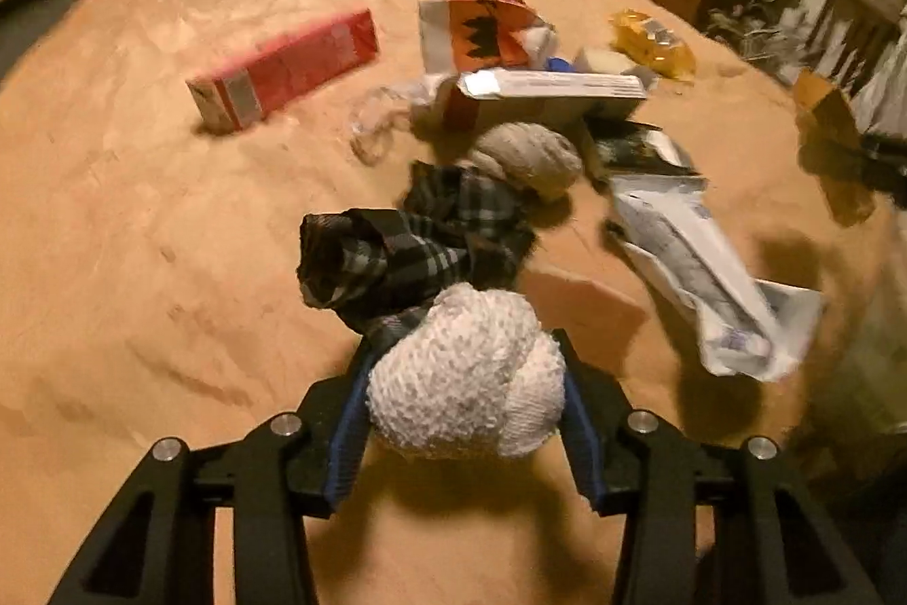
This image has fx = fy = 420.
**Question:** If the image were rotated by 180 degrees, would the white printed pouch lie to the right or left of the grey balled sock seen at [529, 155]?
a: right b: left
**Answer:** b

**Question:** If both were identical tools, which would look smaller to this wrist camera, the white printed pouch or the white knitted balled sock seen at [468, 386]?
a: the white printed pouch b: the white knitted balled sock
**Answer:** a

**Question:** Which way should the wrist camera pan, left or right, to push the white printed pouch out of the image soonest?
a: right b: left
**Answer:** b

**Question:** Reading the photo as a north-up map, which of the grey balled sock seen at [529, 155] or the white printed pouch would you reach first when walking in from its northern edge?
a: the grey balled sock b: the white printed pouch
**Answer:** a

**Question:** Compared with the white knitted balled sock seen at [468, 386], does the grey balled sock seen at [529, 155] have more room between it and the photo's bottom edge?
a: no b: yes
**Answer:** b

